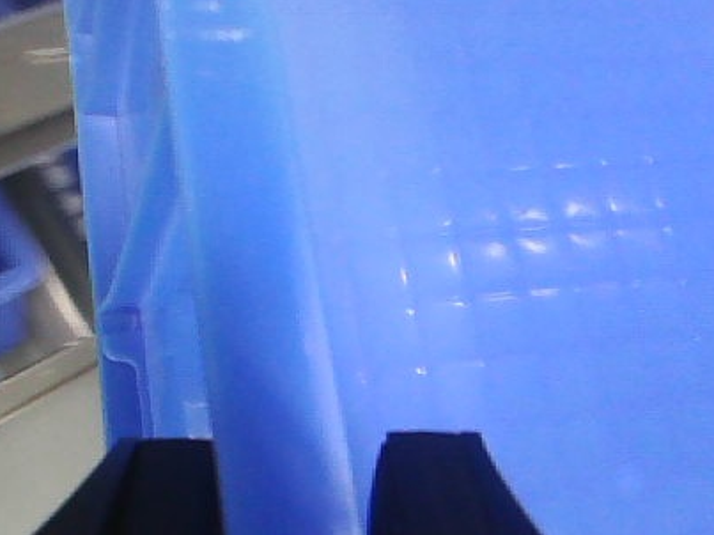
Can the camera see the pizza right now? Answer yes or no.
No
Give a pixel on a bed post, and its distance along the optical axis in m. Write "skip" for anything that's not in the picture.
skip
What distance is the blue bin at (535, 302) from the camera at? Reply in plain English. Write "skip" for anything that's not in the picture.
The blue bin at (535, 302) appears at a camera distance of 0.301 metres.
